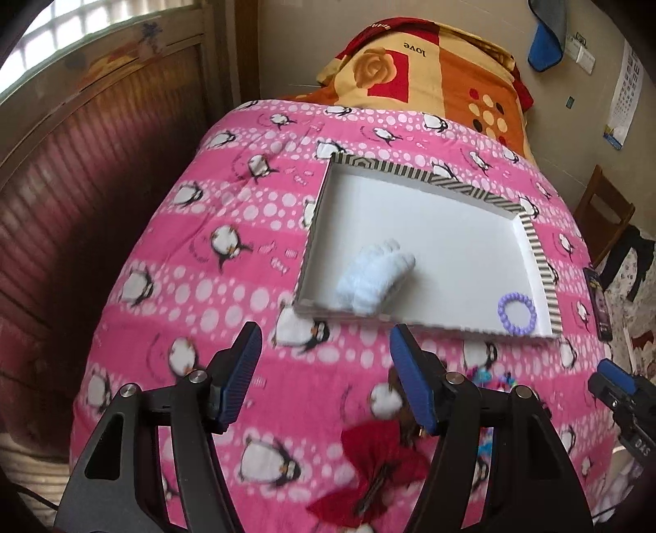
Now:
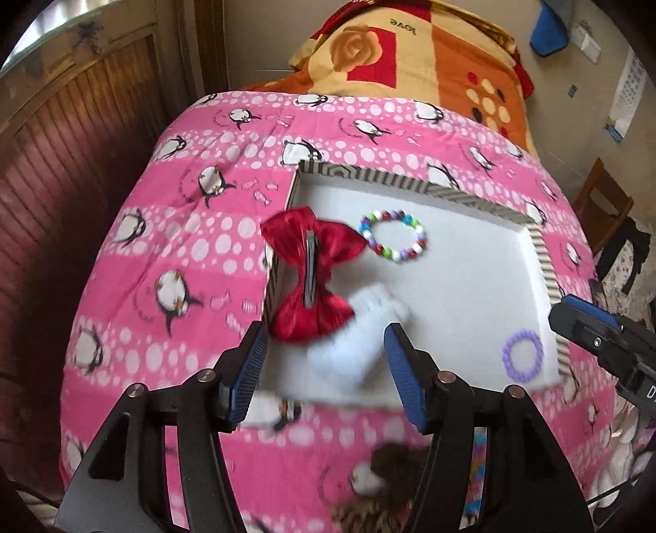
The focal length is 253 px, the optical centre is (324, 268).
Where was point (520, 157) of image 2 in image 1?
[515, 161]
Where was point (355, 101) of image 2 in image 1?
[374, 113]
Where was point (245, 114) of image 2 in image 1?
[284, 118]
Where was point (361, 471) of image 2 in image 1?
[379, 393]
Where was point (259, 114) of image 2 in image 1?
[295, 119]
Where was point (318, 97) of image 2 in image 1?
[343, 109]
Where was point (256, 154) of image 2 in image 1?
[294, 149]
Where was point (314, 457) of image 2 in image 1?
[338, 377]
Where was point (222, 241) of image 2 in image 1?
[269, 207]
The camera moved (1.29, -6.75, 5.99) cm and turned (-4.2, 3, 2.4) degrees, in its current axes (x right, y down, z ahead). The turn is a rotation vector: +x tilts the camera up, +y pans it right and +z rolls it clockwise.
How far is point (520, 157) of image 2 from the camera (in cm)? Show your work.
In image 1: (515, 161)
Lens distortion: too large to triangulate
Estimated depth ~ 34.0 cm
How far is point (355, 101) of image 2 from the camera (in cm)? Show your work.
In image 1: (374, 113)
Lens distortion: too large to triangulate
Estimated depth ~ 34.2 cm
